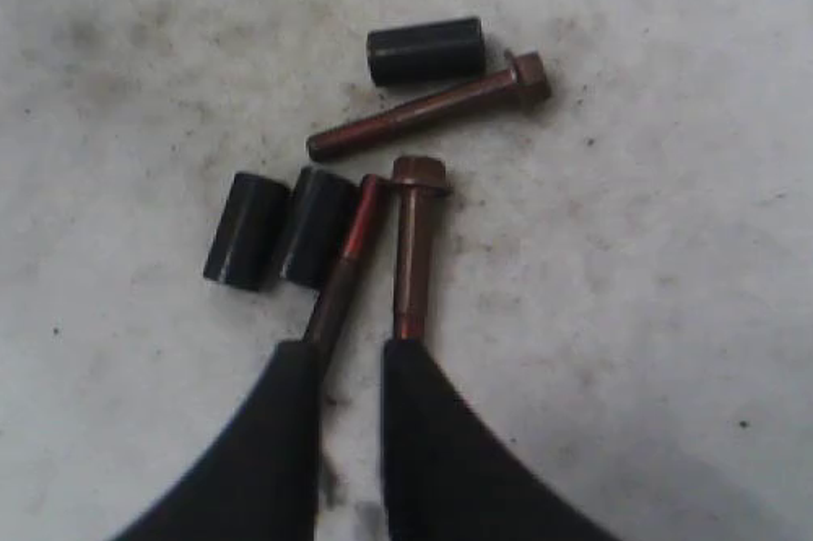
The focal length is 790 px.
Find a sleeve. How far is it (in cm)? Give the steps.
Location: (425, 49)
Edge pixels: (367, 61), (483, 45)
Apparent size = √((483 − 367)² + (61 − 45)²) = 117 px
Physical size ≈ 3.4 cm
Depth = focal length × physical size / apparent size = 790 × 3.4 / 117 = 23.0 cm
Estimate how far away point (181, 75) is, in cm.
26.7
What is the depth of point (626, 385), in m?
0.206
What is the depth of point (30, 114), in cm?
27.7
